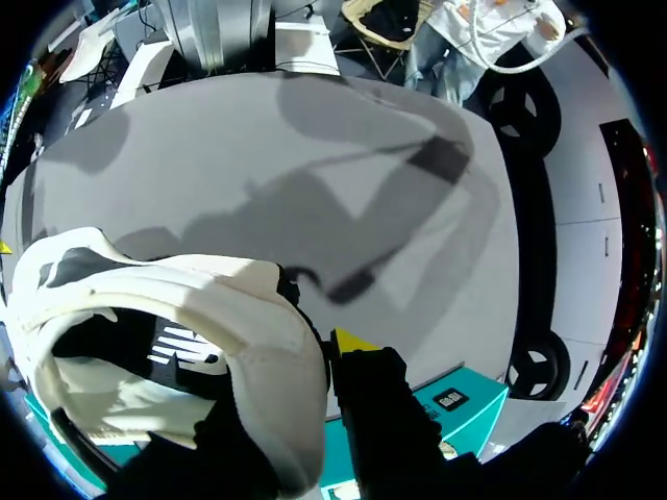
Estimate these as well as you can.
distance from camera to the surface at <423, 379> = 35 centimeters
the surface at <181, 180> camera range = 26 centimeters
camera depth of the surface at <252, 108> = 28 centimeters
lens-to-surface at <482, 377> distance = 31 centimeters
